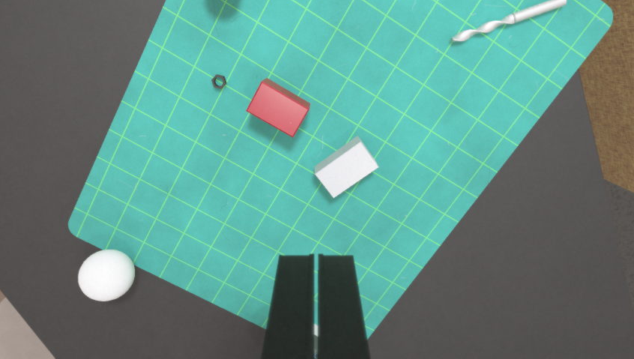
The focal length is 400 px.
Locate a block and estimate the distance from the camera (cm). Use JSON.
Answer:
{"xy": [278, 107], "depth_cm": 28.4}

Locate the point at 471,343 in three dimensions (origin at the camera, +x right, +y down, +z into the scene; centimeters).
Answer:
(15.1, 16.0, 38.8)

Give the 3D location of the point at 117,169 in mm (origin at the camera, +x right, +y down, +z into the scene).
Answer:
(-167, -8, 332)

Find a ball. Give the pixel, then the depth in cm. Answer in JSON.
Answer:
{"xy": [106, 275], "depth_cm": 32.1}

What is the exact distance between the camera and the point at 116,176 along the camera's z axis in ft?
1.097

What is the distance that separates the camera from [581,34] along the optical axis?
0.298 m

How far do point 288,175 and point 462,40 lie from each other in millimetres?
169

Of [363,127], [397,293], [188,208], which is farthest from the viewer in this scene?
[397,293]

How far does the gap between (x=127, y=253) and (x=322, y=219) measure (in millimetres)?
178

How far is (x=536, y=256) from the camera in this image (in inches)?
14.10

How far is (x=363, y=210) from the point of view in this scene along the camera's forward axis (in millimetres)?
344

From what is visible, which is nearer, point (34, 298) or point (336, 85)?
point (336, 85)

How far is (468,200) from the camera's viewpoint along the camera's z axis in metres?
0.341

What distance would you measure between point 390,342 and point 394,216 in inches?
5.26

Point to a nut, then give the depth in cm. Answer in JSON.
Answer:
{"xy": [214, 82], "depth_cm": 30.7}

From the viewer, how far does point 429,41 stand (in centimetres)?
30.0

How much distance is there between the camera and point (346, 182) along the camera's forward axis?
311 mm

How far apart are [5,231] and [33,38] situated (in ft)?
0.561

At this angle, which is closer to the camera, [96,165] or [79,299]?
[96,165]

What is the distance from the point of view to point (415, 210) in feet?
1.127
